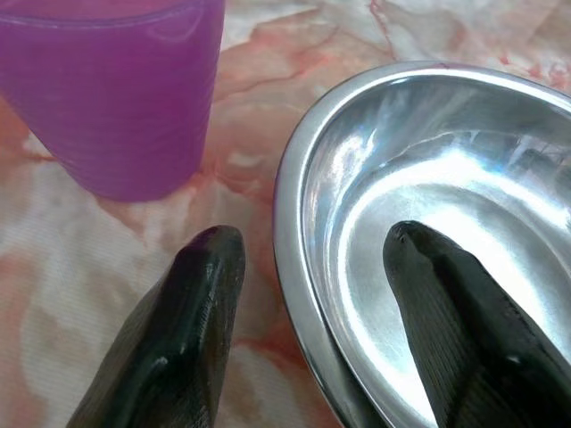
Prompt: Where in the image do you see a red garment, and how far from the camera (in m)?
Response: I can't answer that: there isn't a red garment in the photo.

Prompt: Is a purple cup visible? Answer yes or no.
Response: Yes

